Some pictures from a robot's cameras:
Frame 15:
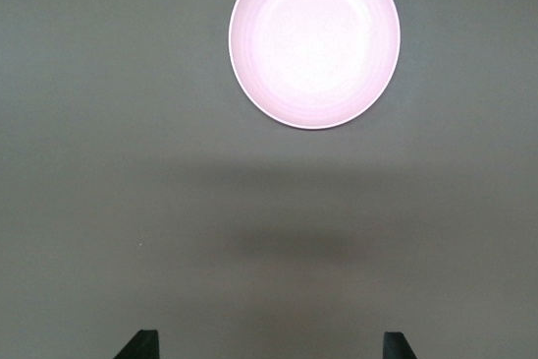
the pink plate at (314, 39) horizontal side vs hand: right
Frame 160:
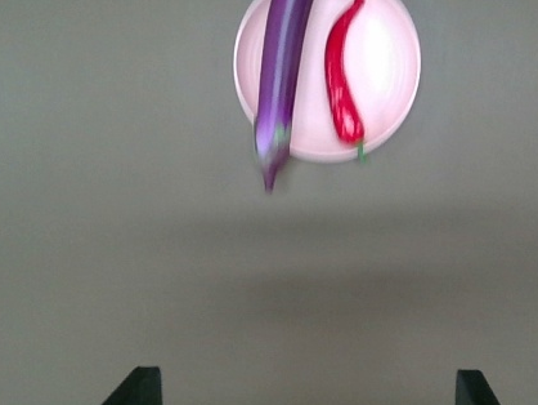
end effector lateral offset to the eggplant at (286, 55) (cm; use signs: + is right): -4.7
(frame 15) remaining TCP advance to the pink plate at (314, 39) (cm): 31.1
